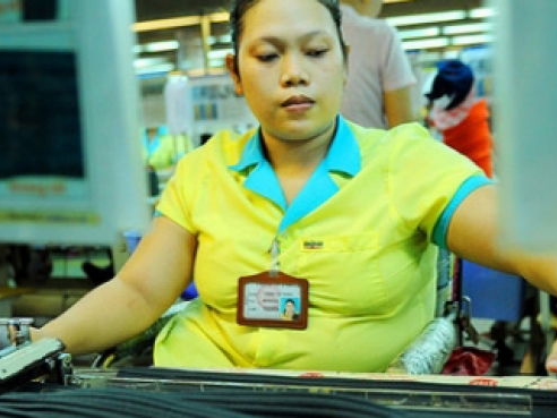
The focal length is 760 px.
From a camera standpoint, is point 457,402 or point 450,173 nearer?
point 457,402

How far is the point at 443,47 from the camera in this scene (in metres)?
3.58

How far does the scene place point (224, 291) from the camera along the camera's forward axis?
1.21 metres

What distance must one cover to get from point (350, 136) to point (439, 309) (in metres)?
0.39

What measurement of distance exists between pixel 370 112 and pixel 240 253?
95 centimetres

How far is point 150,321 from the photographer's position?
51.9 inches

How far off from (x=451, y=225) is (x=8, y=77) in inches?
34.6

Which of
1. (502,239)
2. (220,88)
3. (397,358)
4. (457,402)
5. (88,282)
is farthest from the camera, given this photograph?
(220,88)

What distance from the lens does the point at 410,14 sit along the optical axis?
1.78 metres

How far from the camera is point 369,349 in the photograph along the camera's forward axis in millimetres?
1167

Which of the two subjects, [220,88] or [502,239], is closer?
[502,239]

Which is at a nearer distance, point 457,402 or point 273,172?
point 457,402

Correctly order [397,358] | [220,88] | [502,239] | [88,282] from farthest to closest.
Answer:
[220,88], [88,282], [397,358], [502,239]

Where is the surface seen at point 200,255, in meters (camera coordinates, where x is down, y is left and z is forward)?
(0.08, 0.13, 1.26)

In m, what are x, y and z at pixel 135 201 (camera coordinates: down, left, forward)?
(0.00, 0.07, 0.39)

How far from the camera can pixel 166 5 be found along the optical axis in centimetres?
62

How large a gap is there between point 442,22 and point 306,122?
0.64 metres

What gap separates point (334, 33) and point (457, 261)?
838 mm

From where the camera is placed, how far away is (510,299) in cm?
193

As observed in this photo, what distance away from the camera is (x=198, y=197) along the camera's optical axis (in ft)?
4.21

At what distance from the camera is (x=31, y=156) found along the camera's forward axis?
1.32 ft

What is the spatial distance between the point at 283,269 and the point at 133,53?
79 centimetres

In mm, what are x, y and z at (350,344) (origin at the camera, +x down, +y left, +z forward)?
(208, -110, 1153)
